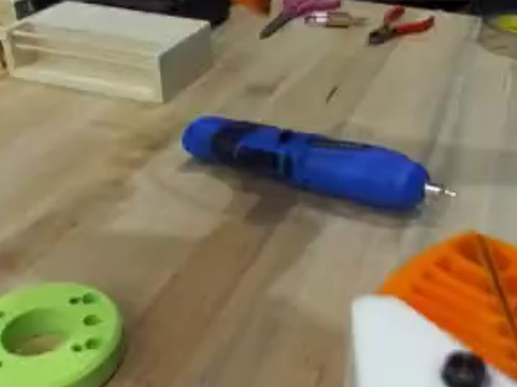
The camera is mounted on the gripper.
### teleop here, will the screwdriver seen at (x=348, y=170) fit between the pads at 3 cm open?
no

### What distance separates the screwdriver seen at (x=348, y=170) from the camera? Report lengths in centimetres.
Its depth is about 48.9 cm.

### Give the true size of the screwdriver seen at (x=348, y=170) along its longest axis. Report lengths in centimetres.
It measures roughly 22.2 cm.

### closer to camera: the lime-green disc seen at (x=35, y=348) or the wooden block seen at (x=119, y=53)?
The lime-green disc, I think.

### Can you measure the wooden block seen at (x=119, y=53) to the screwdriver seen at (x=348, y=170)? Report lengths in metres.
Just about 0.299 m.

